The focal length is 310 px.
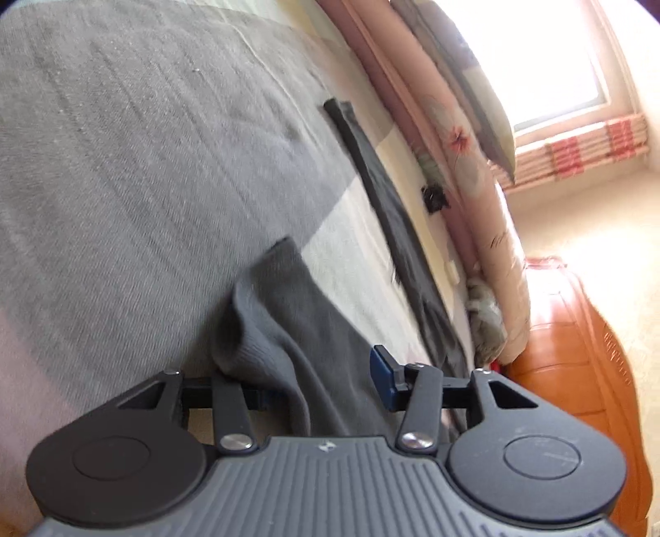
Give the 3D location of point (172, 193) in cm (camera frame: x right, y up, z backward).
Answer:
(-7.1, 3.9, -12.5)

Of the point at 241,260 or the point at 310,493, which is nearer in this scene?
the point at 310,493

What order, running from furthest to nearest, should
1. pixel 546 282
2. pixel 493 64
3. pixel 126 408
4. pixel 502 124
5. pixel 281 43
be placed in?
pixel 493 64 > pixel 546 282 > pixel 502 124 > pixel 281 43 > pixel 126 408

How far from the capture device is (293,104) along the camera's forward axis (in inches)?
9.84

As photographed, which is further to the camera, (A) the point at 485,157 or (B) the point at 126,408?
(A) the point at 485,157

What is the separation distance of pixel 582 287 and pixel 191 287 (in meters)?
1.944

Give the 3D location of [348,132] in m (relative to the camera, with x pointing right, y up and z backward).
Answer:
(0.025, 0.168, -0.325)

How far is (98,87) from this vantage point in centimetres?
9.5

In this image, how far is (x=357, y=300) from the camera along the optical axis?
9.49 inches

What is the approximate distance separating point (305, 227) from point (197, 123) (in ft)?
0.325

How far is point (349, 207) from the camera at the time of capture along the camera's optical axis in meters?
0.280

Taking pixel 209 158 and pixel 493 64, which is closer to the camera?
pixel 209 158

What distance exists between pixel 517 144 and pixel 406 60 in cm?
196.7

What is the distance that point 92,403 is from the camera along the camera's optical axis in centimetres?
7.4

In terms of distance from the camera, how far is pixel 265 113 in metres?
0.208

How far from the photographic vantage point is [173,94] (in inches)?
5.34

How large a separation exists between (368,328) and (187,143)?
0.186m

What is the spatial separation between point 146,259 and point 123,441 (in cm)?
7.6

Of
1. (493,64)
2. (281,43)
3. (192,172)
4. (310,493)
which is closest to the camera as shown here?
(310,493)

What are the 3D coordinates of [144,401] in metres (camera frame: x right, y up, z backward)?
(-0.054, -0.036, -0.074)

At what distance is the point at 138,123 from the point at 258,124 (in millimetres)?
99

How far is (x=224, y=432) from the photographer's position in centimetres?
6.3

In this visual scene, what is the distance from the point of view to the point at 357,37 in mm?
629
